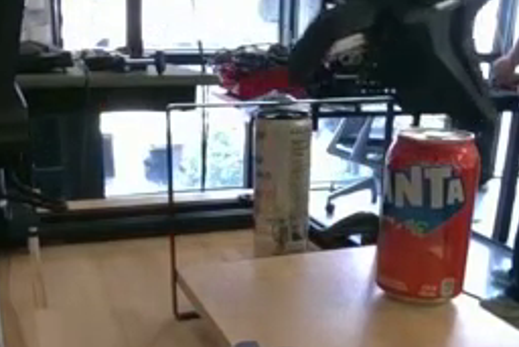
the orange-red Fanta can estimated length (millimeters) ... 124
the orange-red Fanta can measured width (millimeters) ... 63
